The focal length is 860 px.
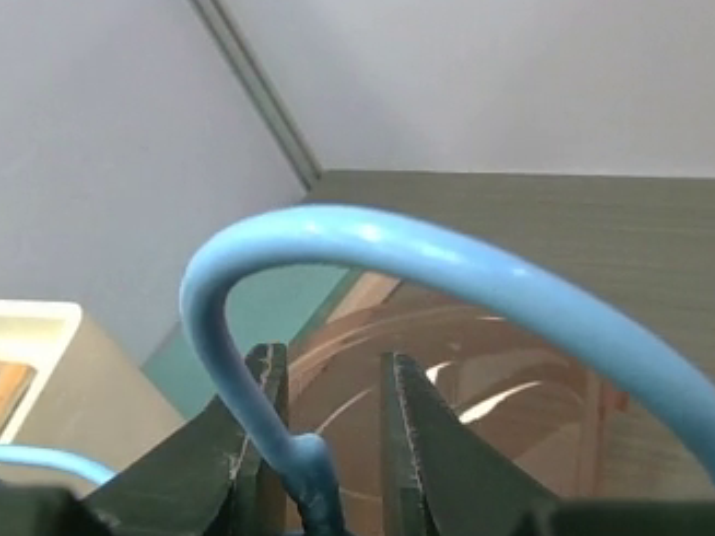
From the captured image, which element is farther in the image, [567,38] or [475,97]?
[475,97]

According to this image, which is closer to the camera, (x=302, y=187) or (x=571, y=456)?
(x=571, y=456)

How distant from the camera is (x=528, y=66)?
2.916ft

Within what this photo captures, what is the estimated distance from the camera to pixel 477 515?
0.08 m

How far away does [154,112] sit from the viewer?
1039 mm

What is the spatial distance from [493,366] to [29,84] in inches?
22.88

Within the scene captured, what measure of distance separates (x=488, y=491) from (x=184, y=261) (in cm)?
103.8

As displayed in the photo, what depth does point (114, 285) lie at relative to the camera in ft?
3.35

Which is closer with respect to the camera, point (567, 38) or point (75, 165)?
point (567, 38)

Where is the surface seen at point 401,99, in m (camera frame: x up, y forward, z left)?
(0.203, 1.031, -0.052)

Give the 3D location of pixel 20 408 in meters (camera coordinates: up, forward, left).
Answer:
(-0.101, 0.616, 0.244)

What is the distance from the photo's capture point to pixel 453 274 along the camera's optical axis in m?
0.07

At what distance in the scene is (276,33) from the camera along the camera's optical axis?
1062 mm

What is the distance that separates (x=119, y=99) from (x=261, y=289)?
280 mm

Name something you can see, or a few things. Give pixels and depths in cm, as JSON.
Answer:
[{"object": "hook", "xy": [479, 278], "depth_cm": 6.7}]

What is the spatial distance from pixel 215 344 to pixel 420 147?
3.296 feet

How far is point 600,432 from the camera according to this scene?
1.914 ft

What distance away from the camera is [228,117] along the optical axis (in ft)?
3.67
